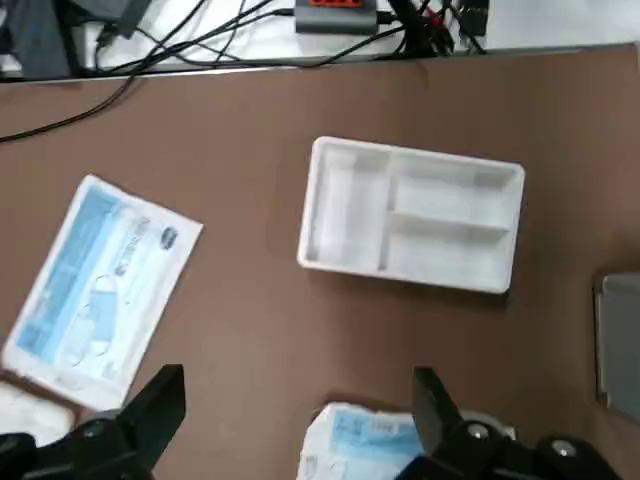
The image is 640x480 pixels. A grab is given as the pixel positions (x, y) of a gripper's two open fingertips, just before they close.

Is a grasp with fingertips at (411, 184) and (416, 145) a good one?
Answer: Yes

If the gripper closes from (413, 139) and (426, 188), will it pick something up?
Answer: Yes

